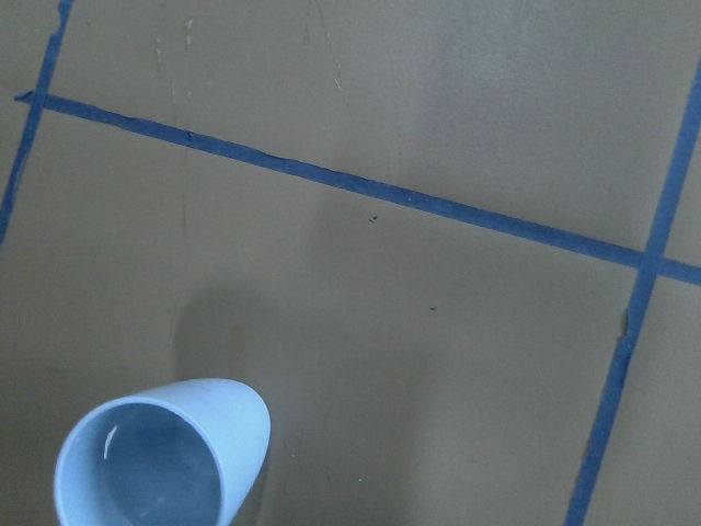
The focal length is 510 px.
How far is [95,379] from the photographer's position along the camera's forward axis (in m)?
0.33

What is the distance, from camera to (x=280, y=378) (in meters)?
0.31

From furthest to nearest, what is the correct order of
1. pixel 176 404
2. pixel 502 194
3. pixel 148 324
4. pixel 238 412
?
pixel 148 324 > pixel 502 194 > pixel 238 412 > pixel 176 404

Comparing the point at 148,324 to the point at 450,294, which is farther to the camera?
the point at 148,324

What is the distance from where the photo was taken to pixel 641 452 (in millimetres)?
282

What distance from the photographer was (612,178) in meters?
0.29

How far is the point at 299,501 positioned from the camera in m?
0.31

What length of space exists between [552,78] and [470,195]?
8.3cm

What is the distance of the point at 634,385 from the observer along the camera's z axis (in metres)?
0.28

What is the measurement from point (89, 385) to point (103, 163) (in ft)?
0.47

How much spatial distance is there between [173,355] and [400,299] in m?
0.15

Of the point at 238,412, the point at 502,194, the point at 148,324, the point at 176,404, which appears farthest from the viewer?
the point at 148,324

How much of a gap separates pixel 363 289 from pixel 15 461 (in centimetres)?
25.7

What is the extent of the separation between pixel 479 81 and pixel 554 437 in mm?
211

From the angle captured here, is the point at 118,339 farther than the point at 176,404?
Yes

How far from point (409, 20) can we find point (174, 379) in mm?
265

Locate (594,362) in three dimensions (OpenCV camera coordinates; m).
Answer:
(0.137, 0.057, 0.286)

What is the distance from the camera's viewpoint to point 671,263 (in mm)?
283

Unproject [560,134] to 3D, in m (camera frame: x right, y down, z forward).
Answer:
(0.120, -0.073, 0.293)

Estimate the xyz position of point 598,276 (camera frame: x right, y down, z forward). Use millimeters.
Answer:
(140, 9, 288)

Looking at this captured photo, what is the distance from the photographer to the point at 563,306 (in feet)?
0.95

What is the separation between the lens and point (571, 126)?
292 millimetres

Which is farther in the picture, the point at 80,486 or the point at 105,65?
the point at 105,65
